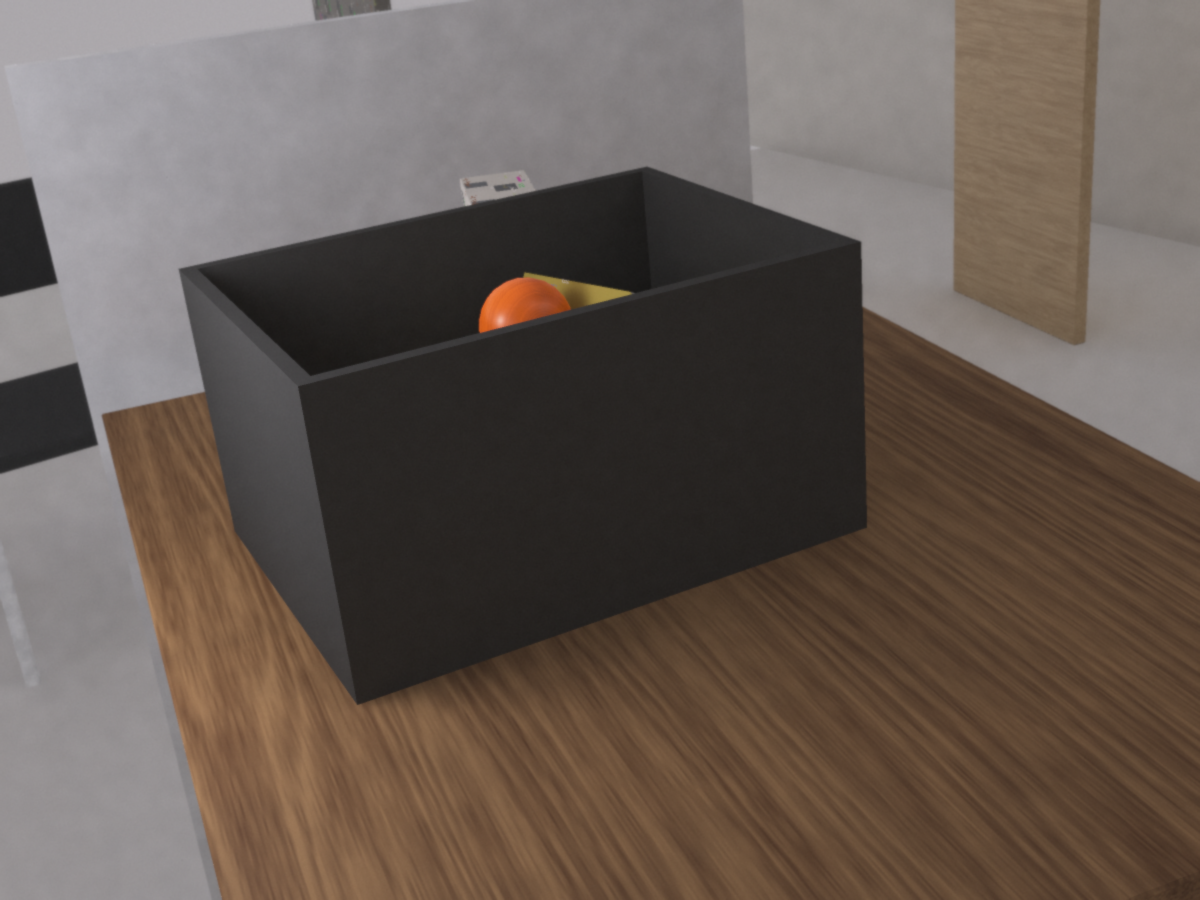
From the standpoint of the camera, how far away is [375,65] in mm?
1554

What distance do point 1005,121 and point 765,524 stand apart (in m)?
3.199

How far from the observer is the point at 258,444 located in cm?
102.5

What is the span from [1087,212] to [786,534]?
299.7cm

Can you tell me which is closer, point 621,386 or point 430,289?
point 621,386

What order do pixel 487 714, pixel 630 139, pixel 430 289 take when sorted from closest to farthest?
pixel 487 714
pixel 430 289
pixel 630 139

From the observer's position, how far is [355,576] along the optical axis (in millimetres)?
931

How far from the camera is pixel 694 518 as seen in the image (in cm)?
104.0

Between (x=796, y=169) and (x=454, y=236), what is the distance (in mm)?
4820

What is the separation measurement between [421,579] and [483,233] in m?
0.365

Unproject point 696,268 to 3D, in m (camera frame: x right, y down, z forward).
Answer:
(0.078, -0.147, 1.223)

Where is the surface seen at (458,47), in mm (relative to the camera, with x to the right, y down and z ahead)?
(-148, -421, 1579)

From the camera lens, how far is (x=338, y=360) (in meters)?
1.191

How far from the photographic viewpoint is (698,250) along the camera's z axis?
1.212 meters

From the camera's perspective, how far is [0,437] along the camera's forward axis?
277.6 cm

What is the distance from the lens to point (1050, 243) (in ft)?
12.872

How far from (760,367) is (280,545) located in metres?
0.355

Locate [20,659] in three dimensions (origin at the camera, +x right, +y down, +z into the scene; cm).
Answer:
(-108.7, 39.3, 282.7)

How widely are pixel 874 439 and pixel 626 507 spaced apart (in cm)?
33.0

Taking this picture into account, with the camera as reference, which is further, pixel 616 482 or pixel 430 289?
pixel 430 289

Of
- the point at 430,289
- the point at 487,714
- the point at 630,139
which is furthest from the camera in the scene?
the point at 630,139

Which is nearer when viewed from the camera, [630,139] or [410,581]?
[410,581]

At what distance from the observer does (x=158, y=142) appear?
150.2 cm
